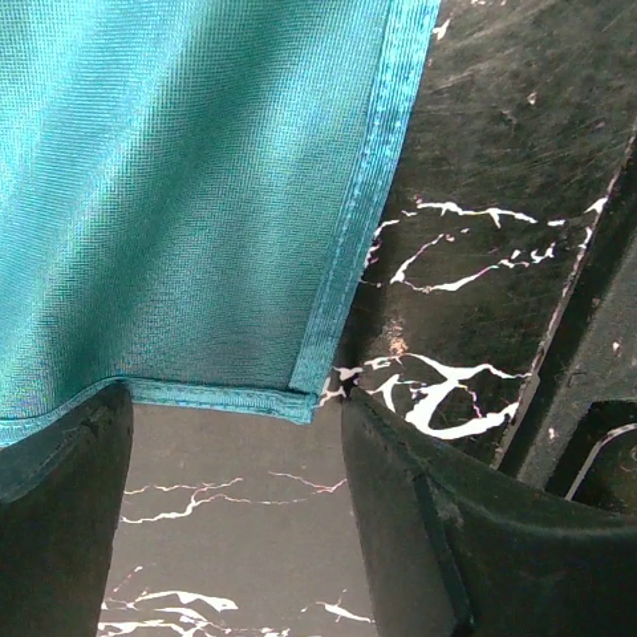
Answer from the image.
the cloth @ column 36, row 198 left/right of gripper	Left.
